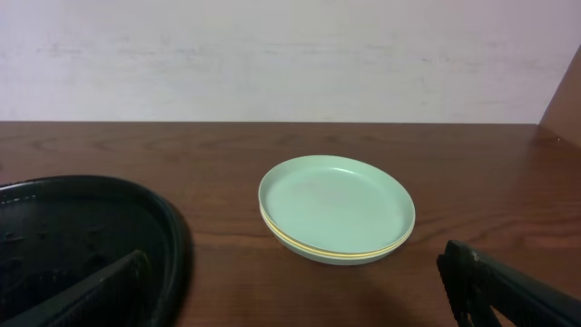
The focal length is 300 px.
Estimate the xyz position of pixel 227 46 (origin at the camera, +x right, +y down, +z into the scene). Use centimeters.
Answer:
(-11.1, -21.3, 54.1)

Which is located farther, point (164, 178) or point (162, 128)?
point (162, 128)

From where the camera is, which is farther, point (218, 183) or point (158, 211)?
point (218, 183)

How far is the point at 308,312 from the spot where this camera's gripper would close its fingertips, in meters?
0.190

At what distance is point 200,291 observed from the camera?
274 millimetres

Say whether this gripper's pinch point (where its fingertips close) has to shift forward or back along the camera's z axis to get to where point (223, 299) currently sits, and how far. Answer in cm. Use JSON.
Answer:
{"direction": "forward", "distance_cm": 17.2}

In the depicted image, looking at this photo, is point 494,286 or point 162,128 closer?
point 494,286

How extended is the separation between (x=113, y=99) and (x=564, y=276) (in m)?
0.730

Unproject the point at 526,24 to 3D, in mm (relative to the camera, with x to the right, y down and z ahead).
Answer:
(445, -255, 543)

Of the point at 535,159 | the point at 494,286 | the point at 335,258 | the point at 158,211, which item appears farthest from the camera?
the point at 535,159

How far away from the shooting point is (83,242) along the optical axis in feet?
1.047

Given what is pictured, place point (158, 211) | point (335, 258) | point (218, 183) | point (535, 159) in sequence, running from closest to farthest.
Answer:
point (335, 258)
point (158, 211)
point (218, 183)
point (535, 159)

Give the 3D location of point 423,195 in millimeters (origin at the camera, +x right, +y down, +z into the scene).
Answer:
(189, 47, 410)

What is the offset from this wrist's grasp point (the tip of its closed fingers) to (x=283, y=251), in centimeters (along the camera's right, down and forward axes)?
(-0.4, 6.1, 22.3)

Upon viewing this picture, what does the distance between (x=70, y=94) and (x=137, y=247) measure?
0.439m

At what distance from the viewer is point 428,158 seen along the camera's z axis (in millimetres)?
501

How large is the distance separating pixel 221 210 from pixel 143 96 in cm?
34.7

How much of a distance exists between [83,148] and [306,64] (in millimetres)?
428

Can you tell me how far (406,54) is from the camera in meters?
0.562

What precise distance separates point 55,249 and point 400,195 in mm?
395

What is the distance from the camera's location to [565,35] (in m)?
0.554

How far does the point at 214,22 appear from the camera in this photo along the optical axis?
51.9 centimetres

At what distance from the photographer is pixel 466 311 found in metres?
0.079

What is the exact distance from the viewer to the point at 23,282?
0.901 ft

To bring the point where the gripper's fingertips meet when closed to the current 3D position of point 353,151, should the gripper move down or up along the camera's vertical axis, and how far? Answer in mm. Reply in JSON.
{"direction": "up", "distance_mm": 54}

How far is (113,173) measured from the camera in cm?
44.4

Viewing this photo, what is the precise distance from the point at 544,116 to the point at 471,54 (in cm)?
24.0
